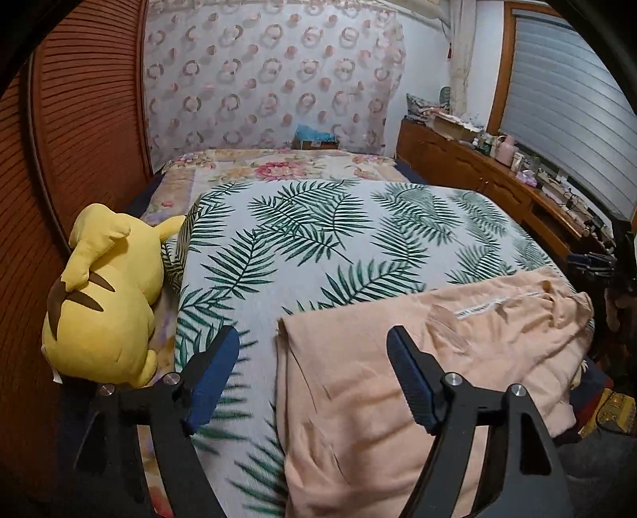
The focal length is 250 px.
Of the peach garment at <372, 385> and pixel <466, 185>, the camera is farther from pixel <466, 185>.
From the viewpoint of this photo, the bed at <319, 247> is 27.2 centimeters away.
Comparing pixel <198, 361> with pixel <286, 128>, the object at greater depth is pixel <286, 128>.
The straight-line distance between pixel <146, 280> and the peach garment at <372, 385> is 45.8 centimeters.
